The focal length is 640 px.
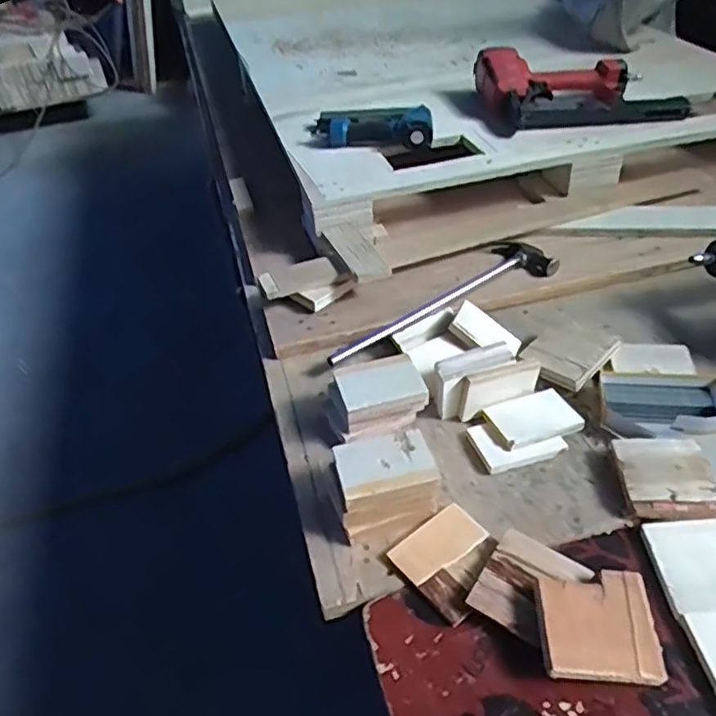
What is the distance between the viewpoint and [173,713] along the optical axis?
1.17 metres

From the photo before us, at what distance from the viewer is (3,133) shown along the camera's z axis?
83.39 inches

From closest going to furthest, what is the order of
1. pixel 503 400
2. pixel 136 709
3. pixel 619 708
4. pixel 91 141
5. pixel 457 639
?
pixel 619 708 → pixel 457 639 → pixel 503 400 → pixel 136 709 → pixel 91 141

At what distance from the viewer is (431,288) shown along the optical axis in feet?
2.90

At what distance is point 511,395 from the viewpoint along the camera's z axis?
0.72 meters

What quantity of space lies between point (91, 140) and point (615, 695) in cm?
219.7

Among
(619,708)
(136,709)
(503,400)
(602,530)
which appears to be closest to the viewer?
(619,708)

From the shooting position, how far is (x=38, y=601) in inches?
49.17

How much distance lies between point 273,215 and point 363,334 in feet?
1.20

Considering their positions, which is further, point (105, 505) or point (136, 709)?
point (105, 505)

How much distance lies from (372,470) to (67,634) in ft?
3.13

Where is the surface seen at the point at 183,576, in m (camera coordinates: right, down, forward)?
(-0.366, 0.459, 1.346)

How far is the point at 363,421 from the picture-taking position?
2.260 ft

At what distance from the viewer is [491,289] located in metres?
0.86

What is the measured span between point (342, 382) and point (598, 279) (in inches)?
16.83

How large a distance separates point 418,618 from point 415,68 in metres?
1.16

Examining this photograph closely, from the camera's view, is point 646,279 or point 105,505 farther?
point 105,505

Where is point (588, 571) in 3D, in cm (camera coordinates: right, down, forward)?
(20.0, 18.5, 55.6)

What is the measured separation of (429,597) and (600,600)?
141 millimetres

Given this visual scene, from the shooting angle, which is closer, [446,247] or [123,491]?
[446,247]

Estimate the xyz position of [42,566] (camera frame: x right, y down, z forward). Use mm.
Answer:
(-633, 417, 1285)

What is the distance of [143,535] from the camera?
1359mm

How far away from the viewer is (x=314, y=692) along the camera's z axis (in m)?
1.21
